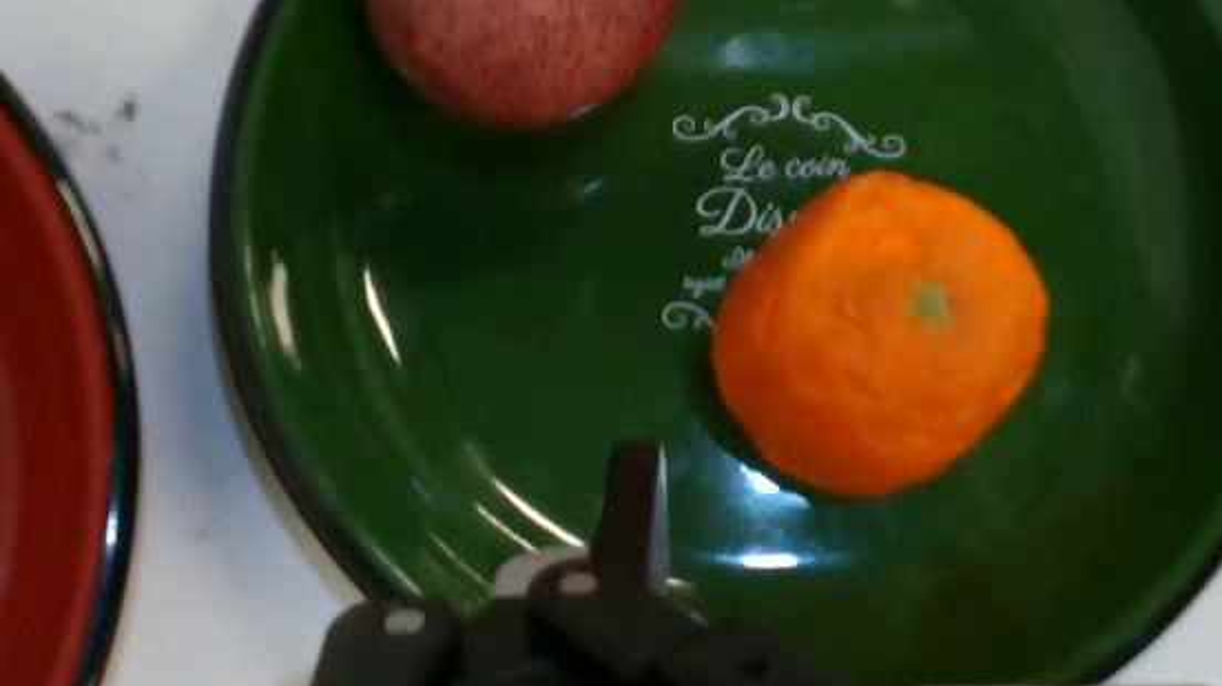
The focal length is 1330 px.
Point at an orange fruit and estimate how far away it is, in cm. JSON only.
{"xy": [877, 335], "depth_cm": 25.4}
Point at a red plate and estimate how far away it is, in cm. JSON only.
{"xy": [67, 366], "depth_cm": 25.0}
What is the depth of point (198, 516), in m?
0.27
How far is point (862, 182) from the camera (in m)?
0.27
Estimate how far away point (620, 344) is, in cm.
29.0
